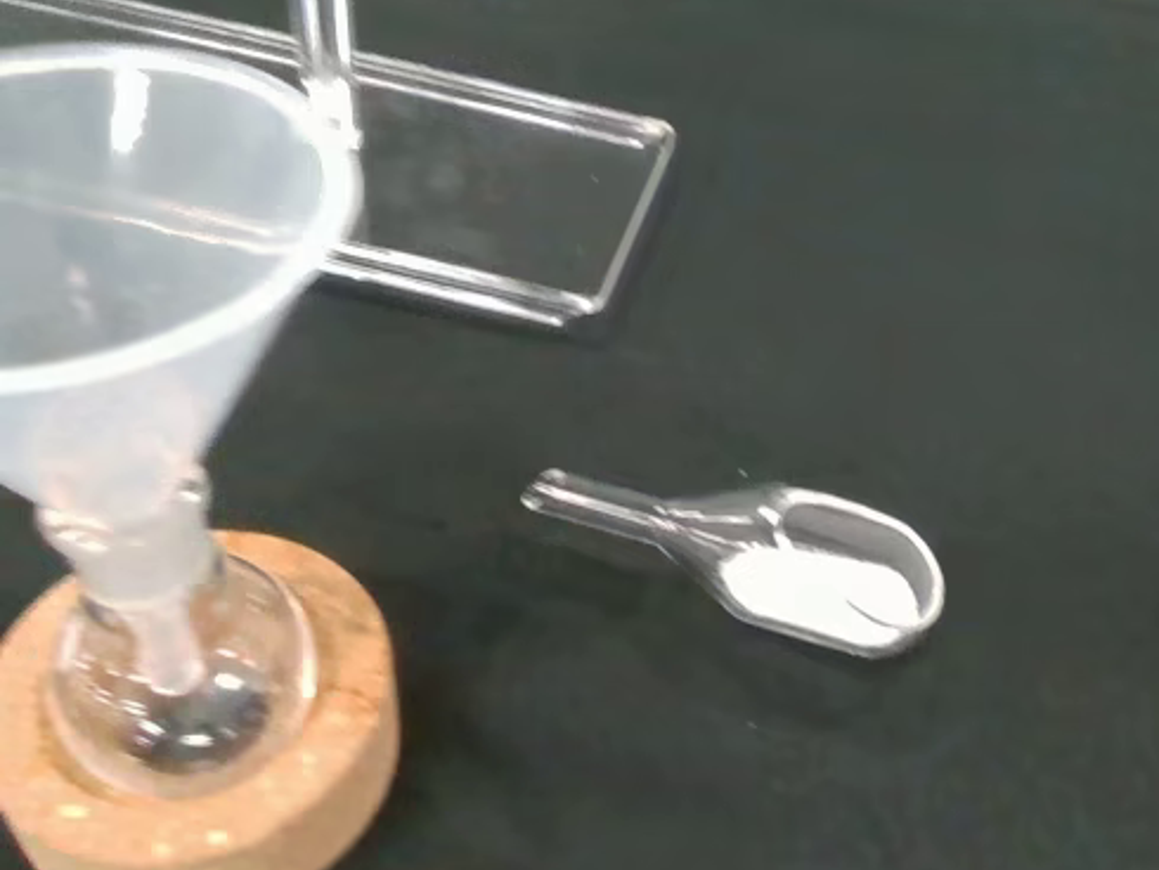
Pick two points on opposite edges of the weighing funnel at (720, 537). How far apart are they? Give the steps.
Physical span ≈ 10.8 cm
Opposite edges: (534, 480), (943, 607)
Span in pixels = sqrt((943 - 534)^2 + (607 - 480)^2) = 428 px
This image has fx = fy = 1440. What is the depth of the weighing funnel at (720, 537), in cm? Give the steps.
Depth = focal length * physical span / span in pixels = 1440 * 10.8 / 428 = 36.3 cm
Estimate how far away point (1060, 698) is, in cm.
34.9
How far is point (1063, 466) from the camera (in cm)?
39.9
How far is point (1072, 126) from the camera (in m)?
0.509
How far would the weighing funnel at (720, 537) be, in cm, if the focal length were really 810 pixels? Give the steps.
Depth = focal length * physical span / span in pixels = 810 * 10.8 / 428 = 20.4 cm
